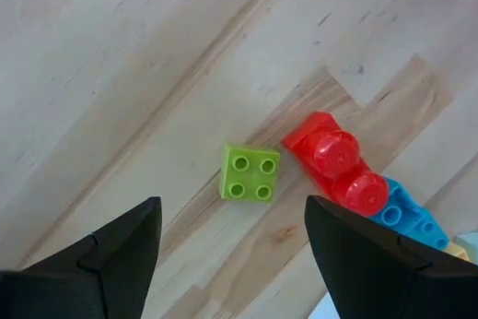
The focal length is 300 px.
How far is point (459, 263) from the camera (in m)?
0.060
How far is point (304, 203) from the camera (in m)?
0.207
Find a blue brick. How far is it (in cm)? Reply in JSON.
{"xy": [405, 217], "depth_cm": 19.2}
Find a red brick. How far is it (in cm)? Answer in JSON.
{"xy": [335, 162], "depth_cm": 16.4}
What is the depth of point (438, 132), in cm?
20.3
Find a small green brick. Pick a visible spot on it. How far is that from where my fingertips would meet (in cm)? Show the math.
Where the fingertips would meet: pixel (236, 208), depth ≈ 11.0 cm
Small green brick: pixel (250, 174), depth ≈ 17.9 cm
Ahead = object depth - fingertip depth = 17.9 - 11.0 = 6.9 cm
Right of the fingertips ≈ 1.5 cm
Down from the fingertips ≈ -0.8 cm
Total distance = √(ahead² + right² + down²) = √(6.9² + 1.5² + (-0.8)²) = 7.1 cm
